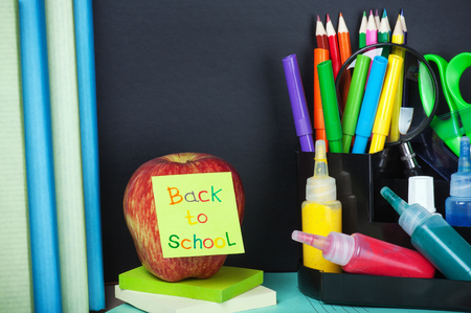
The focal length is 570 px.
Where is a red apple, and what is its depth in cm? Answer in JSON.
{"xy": [149, 216], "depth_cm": 37.4}
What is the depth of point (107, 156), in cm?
45.1
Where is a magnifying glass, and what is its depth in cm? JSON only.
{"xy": [408, 90], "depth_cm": 44.2}
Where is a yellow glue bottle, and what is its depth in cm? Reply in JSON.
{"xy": [320, 211], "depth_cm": 38.3}
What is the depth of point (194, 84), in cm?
45.7
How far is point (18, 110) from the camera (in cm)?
35.1
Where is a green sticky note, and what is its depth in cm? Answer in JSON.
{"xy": [195, 286], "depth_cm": 37.2}
